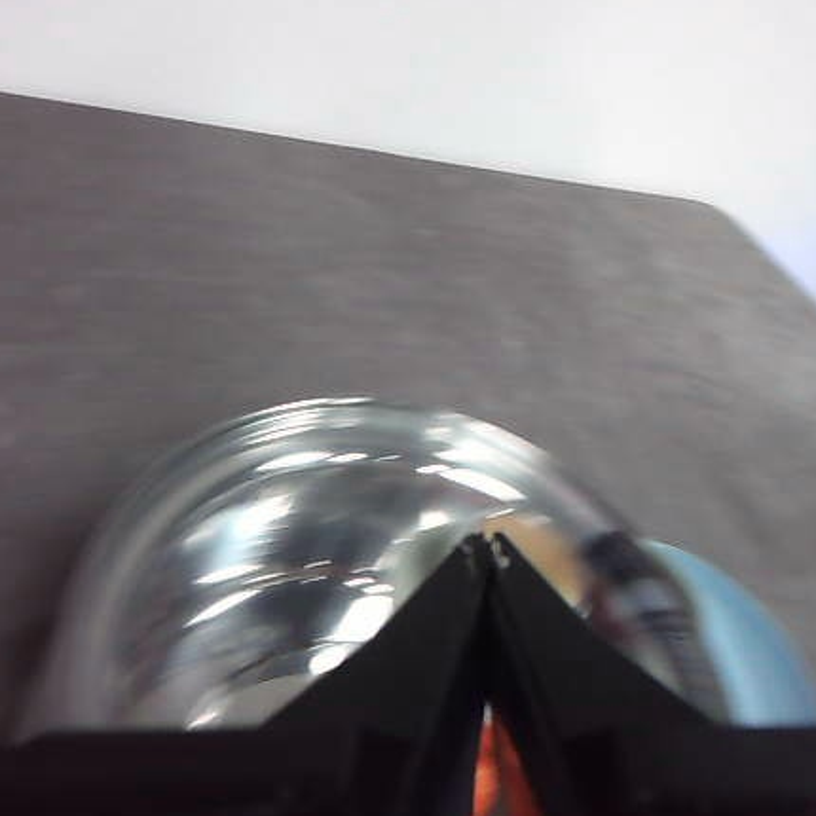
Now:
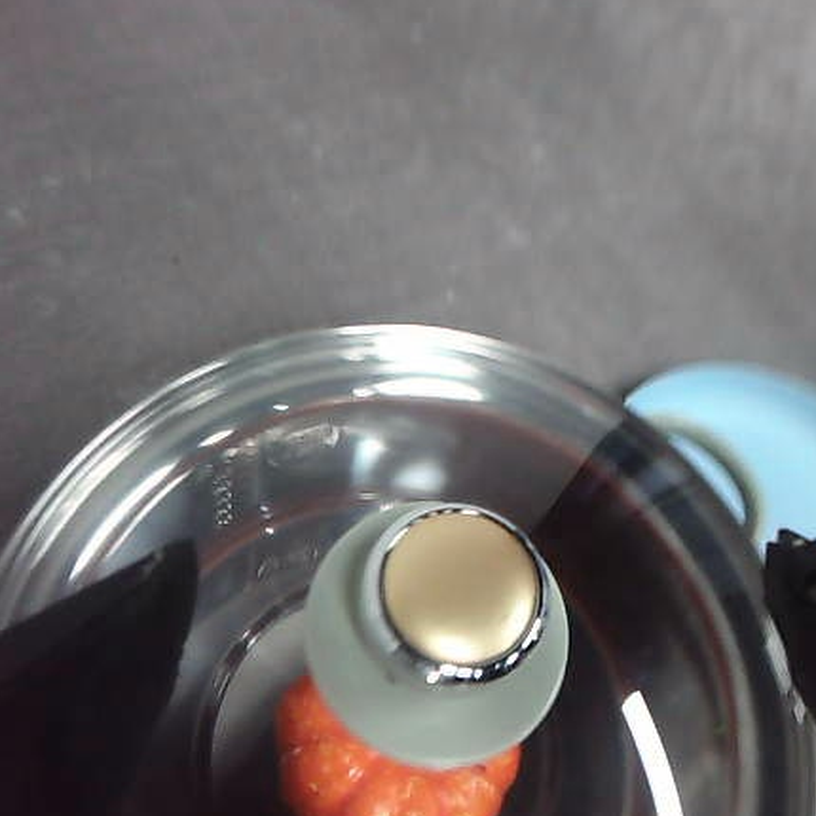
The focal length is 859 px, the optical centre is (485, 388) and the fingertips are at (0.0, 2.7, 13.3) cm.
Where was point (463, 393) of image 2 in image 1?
[499, 491]
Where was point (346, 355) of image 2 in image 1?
[418, 432]
